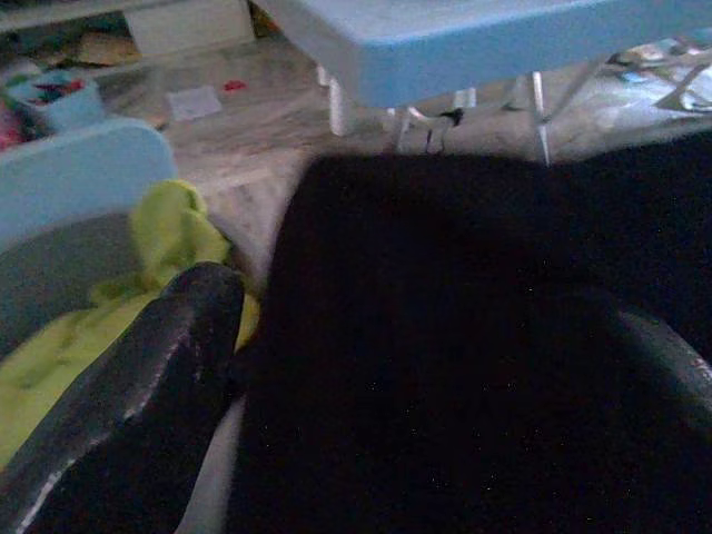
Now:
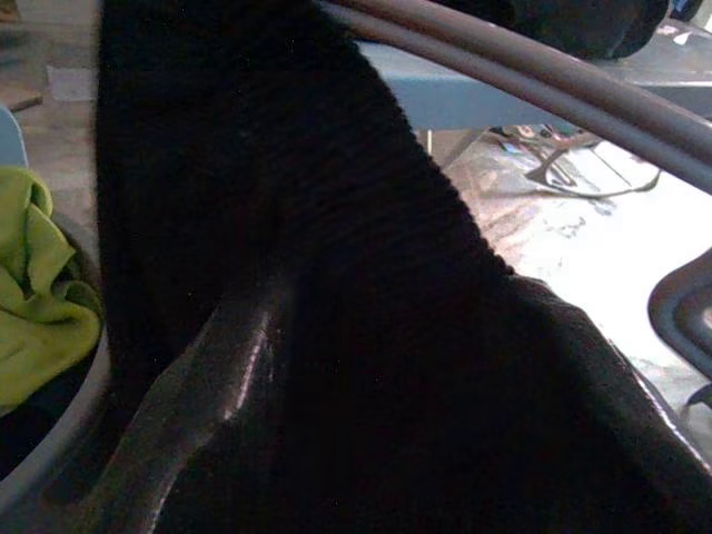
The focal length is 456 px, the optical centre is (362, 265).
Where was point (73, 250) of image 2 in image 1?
[229, 244]
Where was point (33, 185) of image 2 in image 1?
[189, 191]
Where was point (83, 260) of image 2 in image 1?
[238, 253]
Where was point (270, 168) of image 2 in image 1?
moved
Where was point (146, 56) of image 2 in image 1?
moved
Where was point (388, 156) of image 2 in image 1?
moved
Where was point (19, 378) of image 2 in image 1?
hidden
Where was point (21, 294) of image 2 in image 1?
hidden
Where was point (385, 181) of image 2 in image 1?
moved
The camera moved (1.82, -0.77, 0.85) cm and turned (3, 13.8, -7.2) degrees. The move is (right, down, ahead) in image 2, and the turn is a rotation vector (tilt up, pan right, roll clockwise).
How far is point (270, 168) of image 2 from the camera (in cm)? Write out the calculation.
Match in image 1: it moved, so can't triangulate
Depth by eye ≈ 9.1 cm
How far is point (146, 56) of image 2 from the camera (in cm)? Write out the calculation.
Match in image 1: it moved, so can't triangulate
Depth by eye ≈ 9.0 cm
